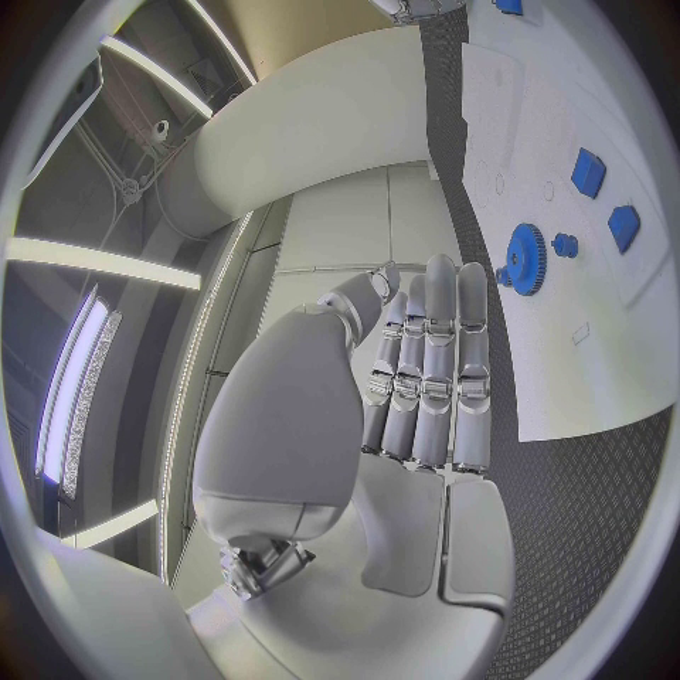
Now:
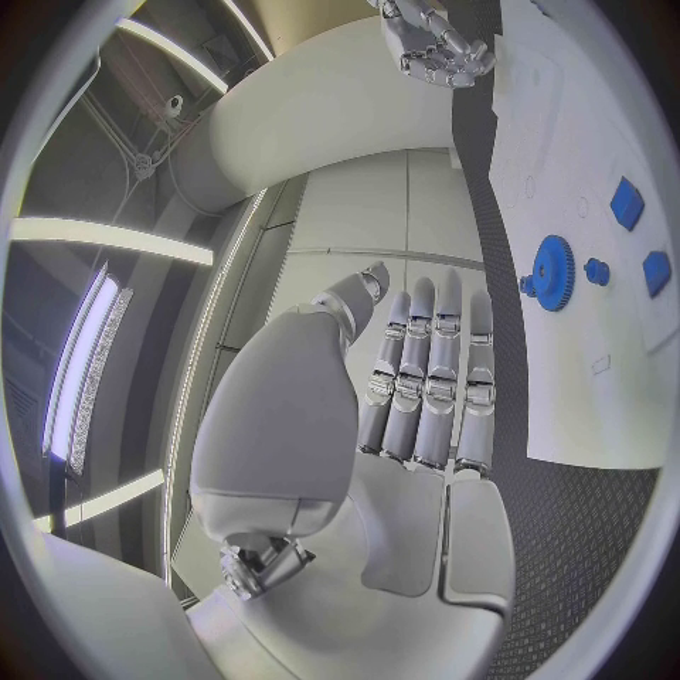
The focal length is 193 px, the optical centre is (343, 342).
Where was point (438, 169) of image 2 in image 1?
[417, 182]
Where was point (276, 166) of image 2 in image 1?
[261, 189]
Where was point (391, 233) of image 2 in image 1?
[375, 247]
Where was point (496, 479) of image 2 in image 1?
[493, 475]
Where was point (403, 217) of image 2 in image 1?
[385, 231]
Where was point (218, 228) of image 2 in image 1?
[205, 253]
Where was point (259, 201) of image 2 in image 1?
[245, 225]
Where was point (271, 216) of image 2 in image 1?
[257, 238]
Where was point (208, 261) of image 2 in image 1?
[196, 285]
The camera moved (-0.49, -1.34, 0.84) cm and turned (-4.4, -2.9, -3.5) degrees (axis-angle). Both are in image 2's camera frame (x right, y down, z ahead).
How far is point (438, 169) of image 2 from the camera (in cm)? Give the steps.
In image 1: (417, 182)
Lens distortion: too large to triangulate
Depth by eye ≈ 111.8 cm
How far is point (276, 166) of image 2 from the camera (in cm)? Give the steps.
In image 1: (261, 189)
Lens distortion: too large to triangulate
Depth by eye ≈ 120.2 cm
